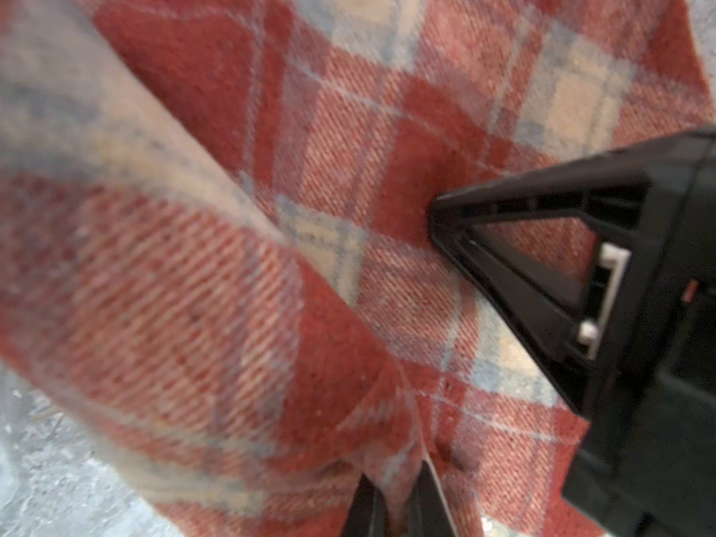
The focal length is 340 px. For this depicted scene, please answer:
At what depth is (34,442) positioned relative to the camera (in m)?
0.135

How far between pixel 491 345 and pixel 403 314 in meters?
0.043

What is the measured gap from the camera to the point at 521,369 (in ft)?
0.459

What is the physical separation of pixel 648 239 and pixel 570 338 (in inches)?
1.57

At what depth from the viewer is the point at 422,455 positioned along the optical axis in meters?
0.081

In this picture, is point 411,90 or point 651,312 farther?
point 411,90

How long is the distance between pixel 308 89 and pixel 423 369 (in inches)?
3.96

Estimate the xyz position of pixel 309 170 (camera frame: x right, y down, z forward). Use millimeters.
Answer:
(-14, -28, 111)

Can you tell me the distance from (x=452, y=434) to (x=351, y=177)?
104mm

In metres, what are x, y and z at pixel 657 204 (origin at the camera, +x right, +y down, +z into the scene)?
(0.061, -0.012, 0.063)

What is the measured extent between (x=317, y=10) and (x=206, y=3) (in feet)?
0.097

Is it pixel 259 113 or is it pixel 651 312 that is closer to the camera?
pixel 651 312

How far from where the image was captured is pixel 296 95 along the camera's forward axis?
0.107 metres

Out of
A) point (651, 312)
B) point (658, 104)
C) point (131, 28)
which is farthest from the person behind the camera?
point (658, 104)

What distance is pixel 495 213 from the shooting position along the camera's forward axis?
103 millimetres

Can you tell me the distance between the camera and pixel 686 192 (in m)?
0.060

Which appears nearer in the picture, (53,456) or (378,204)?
(378,204)

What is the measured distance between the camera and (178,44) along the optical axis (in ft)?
0.329

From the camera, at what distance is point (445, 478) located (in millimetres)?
126

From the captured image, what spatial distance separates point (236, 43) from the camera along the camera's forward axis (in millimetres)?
102

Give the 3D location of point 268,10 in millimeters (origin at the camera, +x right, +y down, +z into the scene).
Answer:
(-24, -68, 102)

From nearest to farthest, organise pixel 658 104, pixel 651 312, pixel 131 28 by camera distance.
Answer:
pixel 651 312
pixel 131 28
pixel 658 104

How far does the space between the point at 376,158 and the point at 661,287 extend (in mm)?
84
